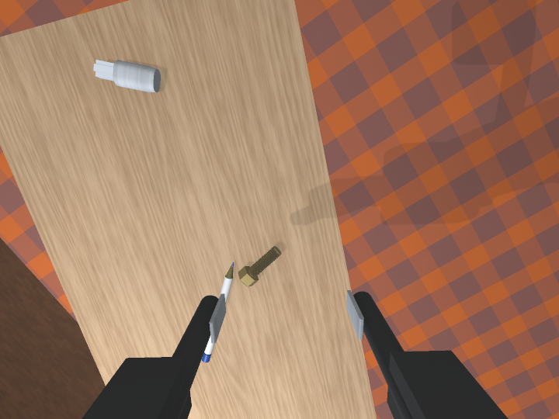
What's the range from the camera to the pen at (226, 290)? 9.7 inches.
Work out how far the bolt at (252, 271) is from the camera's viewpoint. 9.3 inches.
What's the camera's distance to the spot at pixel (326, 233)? 9.5 inches.
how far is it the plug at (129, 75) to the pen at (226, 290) 7.4 inches.
